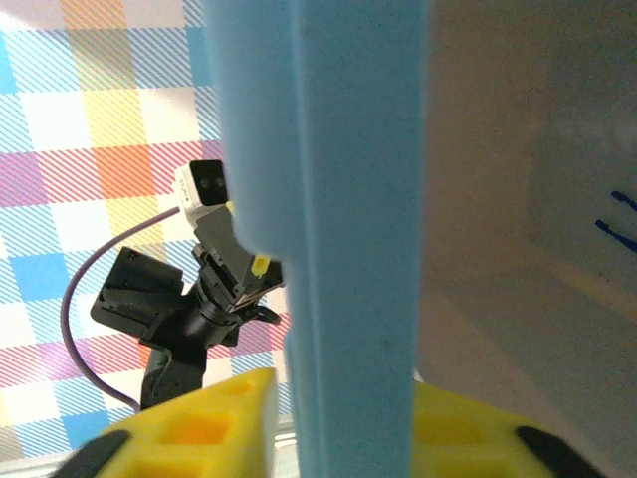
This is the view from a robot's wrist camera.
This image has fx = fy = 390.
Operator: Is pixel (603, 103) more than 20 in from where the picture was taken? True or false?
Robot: false
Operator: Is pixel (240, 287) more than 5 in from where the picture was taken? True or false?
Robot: true
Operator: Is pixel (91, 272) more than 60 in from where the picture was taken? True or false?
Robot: false
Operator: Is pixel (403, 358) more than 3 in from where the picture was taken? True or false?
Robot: false
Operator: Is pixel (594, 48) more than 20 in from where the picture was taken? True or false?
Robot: false
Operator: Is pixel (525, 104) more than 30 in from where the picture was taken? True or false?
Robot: false
